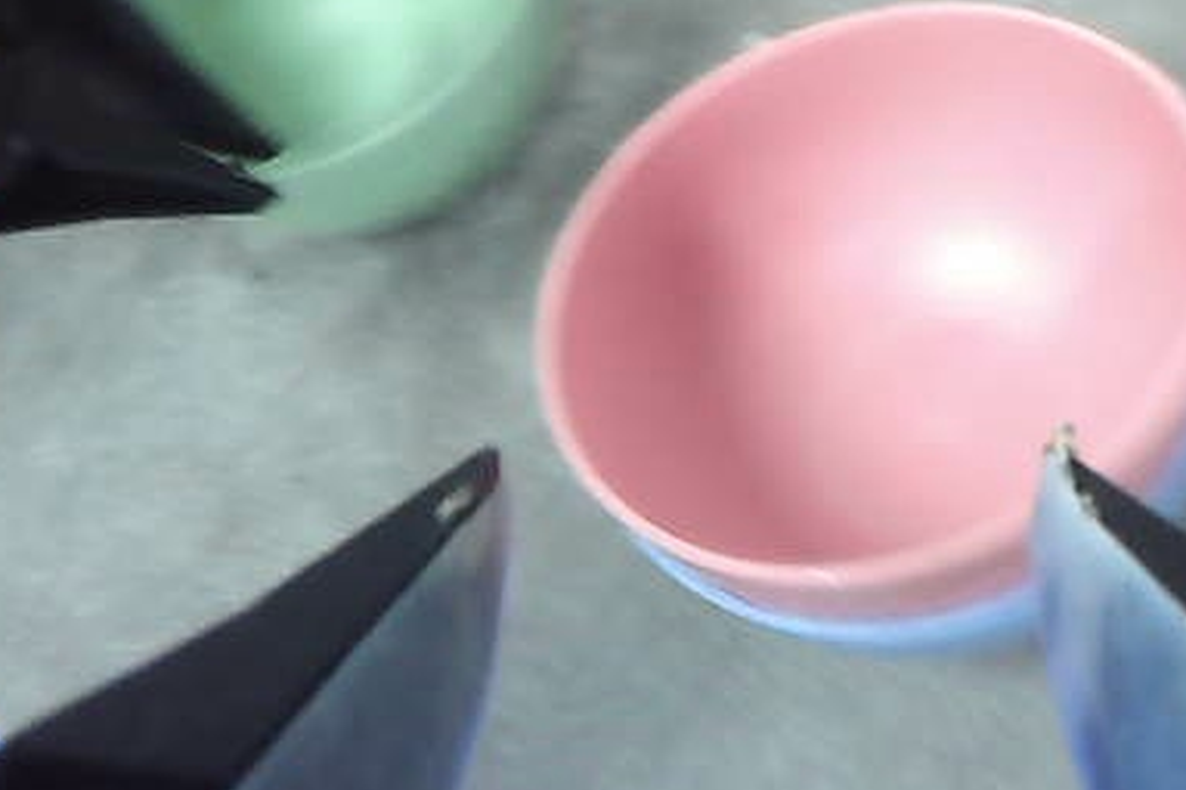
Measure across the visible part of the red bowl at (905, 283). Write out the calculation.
Real size ≈ 14.9 cm
Edge pixels: (888, 10), (888, 649)
Size in pixels = 649 − 10 = 639 px
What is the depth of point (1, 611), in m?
0.424
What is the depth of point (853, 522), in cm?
33.6
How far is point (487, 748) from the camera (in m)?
0.355
